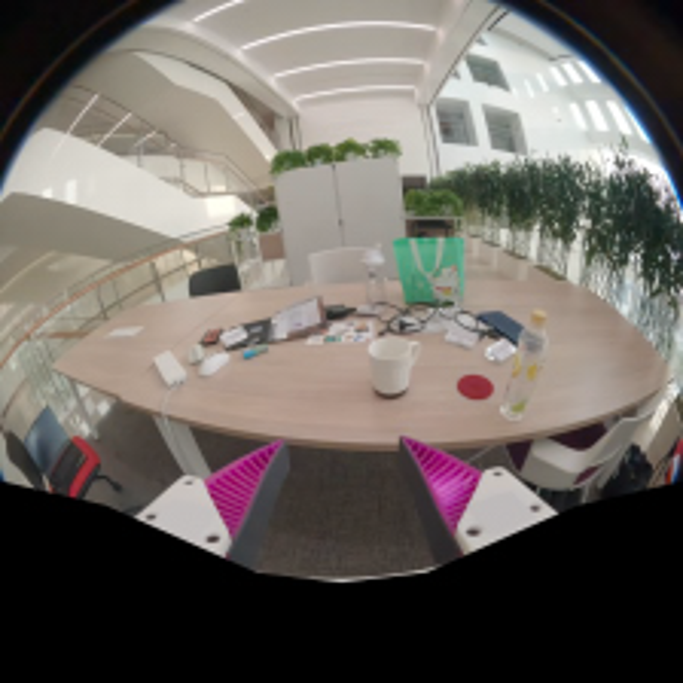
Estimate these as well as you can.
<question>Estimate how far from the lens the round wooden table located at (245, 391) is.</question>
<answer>Approx. 64.2 cm.</answer>
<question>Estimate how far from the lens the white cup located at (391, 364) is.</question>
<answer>Approx. 51.8 cm.</answer>
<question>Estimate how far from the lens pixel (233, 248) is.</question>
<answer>Approx. 359.7 cm.</answer>
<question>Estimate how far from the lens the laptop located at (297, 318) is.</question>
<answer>Approx. 96.0 cm.</answer>
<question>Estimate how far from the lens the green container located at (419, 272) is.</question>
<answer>Approx. 93.4 cm.</answer>
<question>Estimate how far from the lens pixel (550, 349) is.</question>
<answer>Approx. 61.6 cm.</answer>
